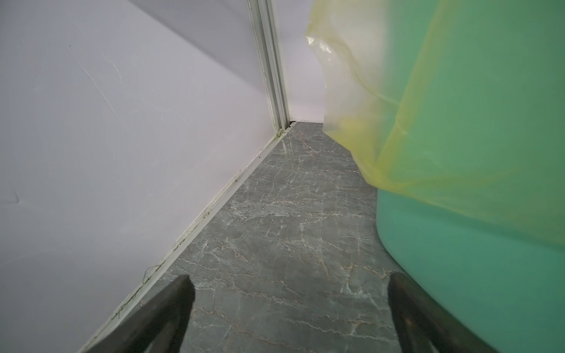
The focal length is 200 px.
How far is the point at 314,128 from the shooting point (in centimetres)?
45.7

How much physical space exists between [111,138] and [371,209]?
0.34 metres

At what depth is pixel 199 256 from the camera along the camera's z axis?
25.5 cm

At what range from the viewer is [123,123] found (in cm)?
24.9

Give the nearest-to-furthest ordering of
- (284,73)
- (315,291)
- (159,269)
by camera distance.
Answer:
(315,291) < (159,269) < (284,73)

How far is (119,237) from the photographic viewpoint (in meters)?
0.26

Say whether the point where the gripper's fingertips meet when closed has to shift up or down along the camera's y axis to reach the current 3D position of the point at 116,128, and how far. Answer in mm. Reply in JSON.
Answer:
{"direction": "up", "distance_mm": 103}

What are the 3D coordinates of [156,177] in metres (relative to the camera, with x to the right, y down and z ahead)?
(-0.189, 0.005, 0.289)

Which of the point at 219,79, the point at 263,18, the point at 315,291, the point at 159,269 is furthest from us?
the point at 263,18

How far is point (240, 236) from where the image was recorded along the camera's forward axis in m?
0.27

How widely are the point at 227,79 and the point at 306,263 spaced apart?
33.3cm

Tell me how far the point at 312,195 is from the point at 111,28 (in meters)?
0.31

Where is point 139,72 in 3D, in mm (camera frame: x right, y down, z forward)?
(-190, -122, 256)

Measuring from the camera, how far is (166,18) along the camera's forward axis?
27.4 centimetres

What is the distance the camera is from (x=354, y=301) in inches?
7.35

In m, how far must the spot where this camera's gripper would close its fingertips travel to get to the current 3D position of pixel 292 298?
0.12

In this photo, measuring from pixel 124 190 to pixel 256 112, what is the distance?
0.943ft

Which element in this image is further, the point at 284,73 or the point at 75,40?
the point at 284,73

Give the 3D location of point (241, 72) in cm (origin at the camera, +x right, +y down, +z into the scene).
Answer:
(-9.1, -19.2, 40.2)

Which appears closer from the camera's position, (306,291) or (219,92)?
(306,291)

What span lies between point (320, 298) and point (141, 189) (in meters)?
0.26

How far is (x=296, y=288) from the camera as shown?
20.5 cm

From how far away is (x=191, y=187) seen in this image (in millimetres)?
339

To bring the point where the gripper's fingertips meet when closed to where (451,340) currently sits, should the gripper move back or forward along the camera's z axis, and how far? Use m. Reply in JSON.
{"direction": "back", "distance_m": 0.035}

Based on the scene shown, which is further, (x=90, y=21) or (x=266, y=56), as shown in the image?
(x=266, y=56)

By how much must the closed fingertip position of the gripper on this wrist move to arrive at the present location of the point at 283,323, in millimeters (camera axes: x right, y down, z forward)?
(-1, 79, 90)

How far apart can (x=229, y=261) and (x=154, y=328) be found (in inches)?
6.86
